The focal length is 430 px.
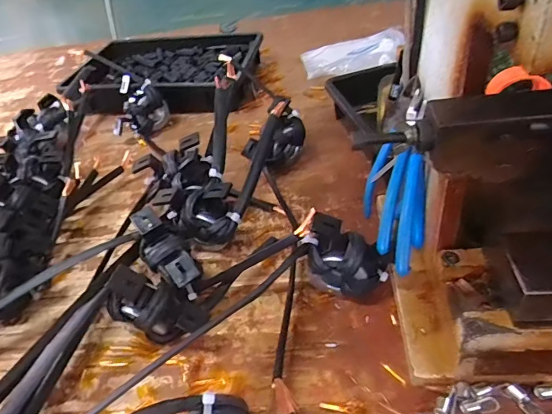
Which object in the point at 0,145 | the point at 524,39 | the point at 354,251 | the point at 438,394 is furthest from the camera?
the point at 0,145

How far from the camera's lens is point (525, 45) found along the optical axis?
0.201m

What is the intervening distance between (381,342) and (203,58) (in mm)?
739

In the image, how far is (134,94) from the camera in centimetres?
74.3

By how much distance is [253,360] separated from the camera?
0.420 meters

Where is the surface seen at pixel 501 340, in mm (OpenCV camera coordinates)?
(170, 100, 322)

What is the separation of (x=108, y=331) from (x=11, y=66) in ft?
3.241

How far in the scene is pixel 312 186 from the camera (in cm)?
59.9

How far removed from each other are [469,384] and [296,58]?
76.3 cm

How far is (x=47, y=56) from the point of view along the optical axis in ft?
3.847

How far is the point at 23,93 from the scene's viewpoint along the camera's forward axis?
99.0 cm

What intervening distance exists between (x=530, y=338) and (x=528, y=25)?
23.1 centimetres

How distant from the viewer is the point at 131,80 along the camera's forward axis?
74.1 centimetres

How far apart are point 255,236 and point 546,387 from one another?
13.20 inches

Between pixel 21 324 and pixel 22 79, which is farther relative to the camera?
pixel 22 79

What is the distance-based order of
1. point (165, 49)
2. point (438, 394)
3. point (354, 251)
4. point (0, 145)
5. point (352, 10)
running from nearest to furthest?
1. point (438, 394)
2. point (354, 251)
3. point (0, 145)
4. point (165, 49)
5. point (352, 10)

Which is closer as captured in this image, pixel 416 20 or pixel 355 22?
pixel 416 20

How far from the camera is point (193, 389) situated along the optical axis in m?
0.404

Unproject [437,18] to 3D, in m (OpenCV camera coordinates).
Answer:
(0.131, -0.153, 0.347)

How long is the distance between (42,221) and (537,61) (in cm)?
57.7

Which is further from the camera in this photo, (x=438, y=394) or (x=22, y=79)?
(x=22, y=79)

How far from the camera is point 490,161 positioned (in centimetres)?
26.7

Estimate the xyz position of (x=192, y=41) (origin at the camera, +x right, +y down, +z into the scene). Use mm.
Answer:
(-187, -371, 959)
